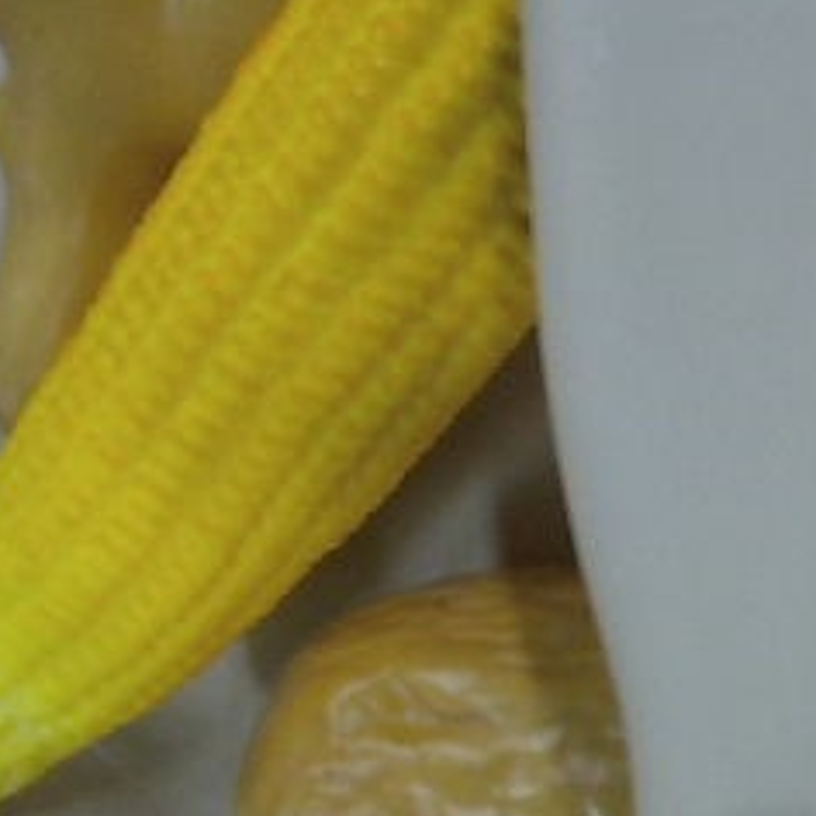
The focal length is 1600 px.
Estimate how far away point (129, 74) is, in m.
0.22
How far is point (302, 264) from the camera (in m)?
0.19
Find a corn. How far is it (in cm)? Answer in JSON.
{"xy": [323, 288], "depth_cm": 18.9}
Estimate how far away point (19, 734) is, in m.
0.23
